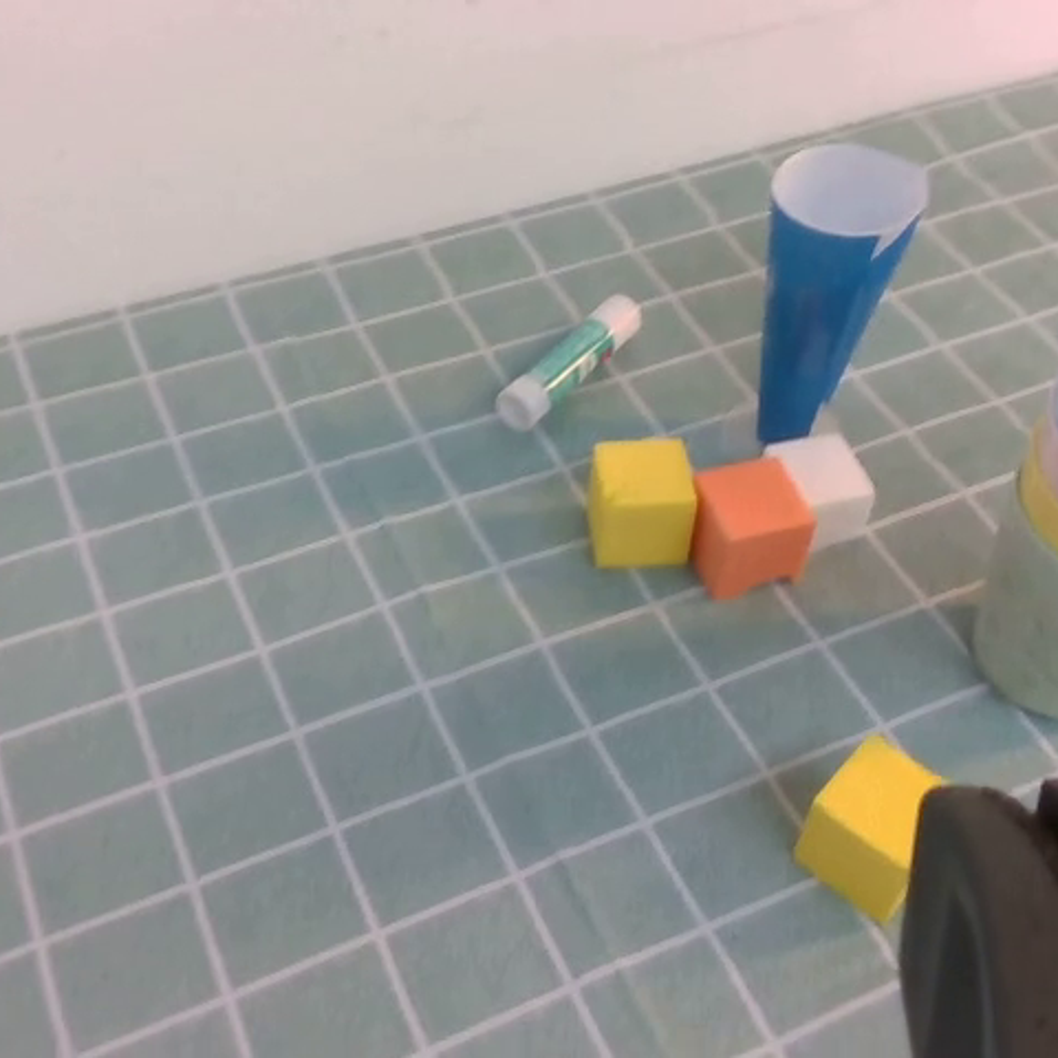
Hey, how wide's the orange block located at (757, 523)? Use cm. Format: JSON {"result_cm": 4.4}
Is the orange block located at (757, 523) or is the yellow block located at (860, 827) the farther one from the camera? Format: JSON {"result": "orange block"}
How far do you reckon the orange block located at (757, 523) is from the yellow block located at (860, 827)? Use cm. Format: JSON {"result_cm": 12.4}
